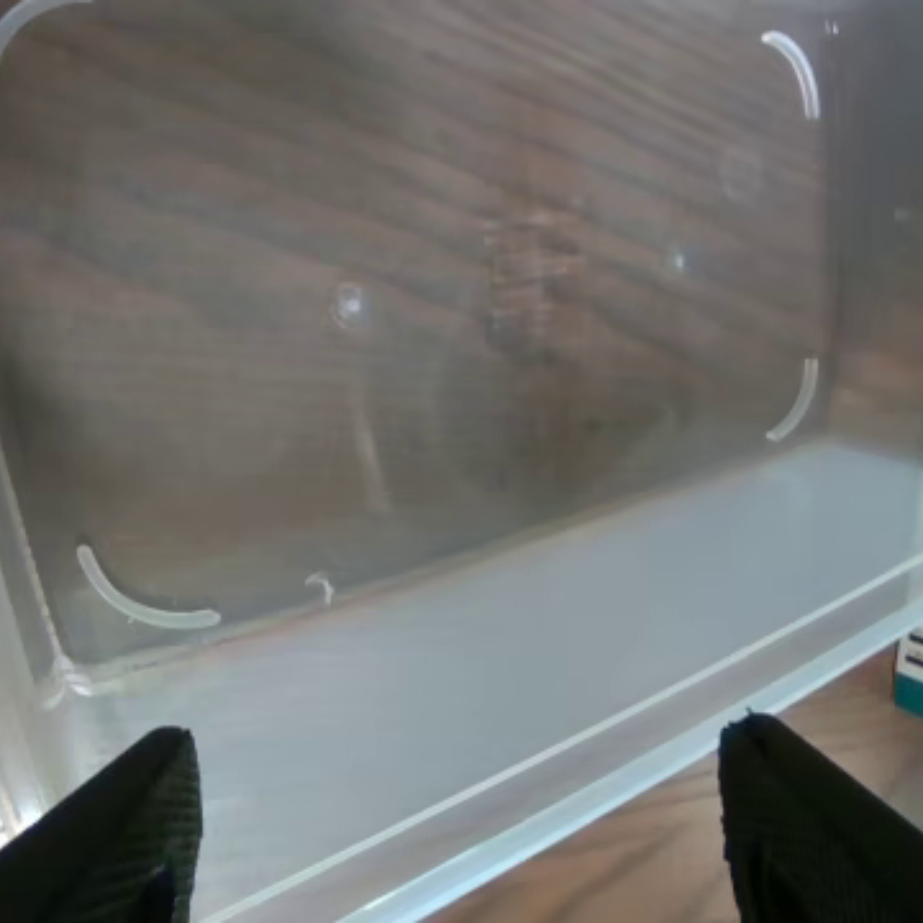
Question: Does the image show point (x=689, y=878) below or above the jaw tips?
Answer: below

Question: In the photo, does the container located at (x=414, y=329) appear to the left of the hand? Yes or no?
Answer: yes

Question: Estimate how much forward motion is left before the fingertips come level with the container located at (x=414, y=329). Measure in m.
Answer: 0.155

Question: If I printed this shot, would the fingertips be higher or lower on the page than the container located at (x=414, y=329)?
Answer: lower

